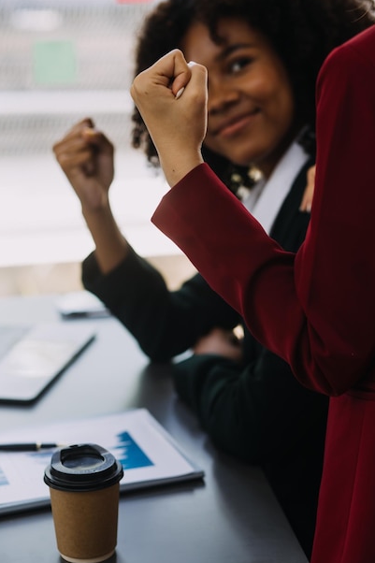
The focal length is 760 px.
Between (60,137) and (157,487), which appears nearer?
(157,487)

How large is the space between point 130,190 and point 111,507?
82.2 inches

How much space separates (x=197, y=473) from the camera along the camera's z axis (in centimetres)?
92

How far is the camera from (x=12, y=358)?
1386mm

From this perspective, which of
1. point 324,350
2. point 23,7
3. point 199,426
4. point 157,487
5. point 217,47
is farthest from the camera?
point 23,7

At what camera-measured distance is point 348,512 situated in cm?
70

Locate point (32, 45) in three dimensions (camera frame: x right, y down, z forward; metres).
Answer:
(-0.51, -0.77, 2.49)

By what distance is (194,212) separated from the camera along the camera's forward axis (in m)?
0.67

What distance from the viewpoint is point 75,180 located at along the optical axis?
1.43 m

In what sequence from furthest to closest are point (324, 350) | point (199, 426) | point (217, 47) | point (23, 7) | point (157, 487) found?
point (23, 7) > point (217, 47) > point (199, 426) > point (157, 487) > point (324, 350)

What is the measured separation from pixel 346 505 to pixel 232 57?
36.1 inches

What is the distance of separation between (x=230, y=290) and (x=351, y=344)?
0.12 metres

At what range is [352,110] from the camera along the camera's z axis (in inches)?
22.3

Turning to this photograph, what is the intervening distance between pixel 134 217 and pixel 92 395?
5.24 feet

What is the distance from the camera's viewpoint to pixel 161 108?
2.35 ft

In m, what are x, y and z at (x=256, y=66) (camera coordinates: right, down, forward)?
(0.13, -0.39, 1.37)

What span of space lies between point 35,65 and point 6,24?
0.51ft

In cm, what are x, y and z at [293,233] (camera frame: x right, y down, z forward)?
(17, -8, 119)

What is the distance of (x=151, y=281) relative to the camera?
56.1 inches

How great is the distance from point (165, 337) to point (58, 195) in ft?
4.79

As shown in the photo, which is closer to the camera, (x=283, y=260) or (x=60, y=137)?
(x=283, y=260)

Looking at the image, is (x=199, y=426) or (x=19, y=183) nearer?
(x=199, y=426)

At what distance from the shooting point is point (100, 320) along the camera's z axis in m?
1.67
